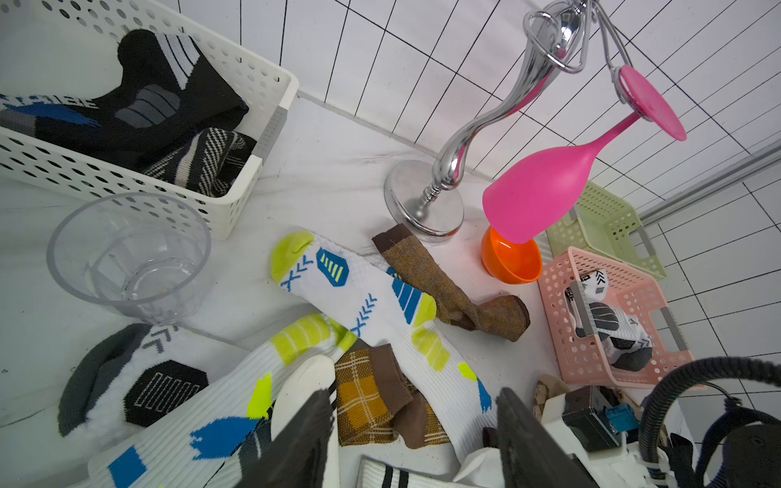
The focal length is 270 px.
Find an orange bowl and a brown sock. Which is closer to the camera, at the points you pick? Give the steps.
Orange bowl: at (522, 261), depth ≈ 47.8 cm
Brown sock: at (500, 317), depth ≈ 40.1 cm
Compare the depths: 40.1 < 47.8
Answer: brown sock
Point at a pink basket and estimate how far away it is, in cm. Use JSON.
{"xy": [633, 292], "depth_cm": 61.4}
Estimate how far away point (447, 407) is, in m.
0.31
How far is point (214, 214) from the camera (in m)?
0.25
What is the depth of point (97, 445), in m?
0.19
